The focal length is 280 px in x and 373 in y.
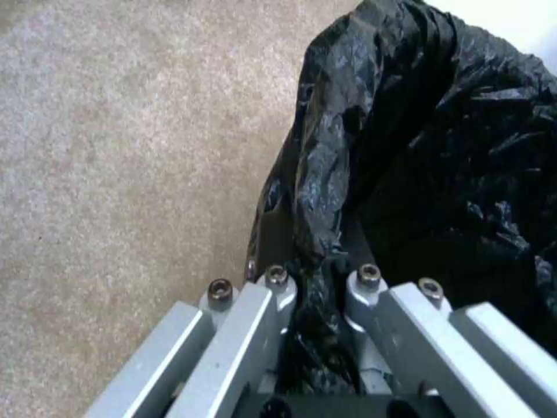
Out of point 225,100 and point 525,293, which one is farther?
point 225,100

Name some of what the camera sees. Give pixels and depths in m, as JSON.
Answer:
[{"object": "bin", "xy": [429, 150], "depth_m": 0.197}]

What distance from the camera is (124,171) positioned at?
326 mm

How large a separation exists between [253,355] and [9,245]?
0.304 m

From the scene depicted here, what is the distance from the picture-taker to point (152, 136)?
356mm

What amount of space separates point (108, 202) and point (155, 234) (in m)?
0.056

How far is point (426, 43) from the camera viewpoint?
15.1cm

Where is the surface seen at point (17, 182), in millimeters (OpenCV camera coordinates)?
(-260, -18, 275)

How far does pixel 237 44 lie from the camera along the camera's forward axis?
0.485m

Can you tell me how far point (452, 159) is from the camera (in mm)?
198

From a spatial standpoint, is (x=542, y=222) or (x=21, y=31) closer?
(x=542, y=222)

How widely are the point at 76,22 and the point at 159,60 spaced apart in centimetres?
10.3

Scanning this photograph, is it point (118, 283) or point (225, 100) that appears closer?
point (118, 283)

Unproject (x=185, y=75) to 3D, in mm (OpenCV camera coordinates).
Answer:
(-139, -145, 413)

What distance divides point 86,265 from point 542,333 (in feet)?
1.244

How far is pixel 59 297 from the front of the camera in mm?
258

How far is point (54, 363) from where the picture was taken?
0.241m

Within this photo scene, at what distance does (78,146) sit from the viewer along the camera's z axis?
1.025 feet
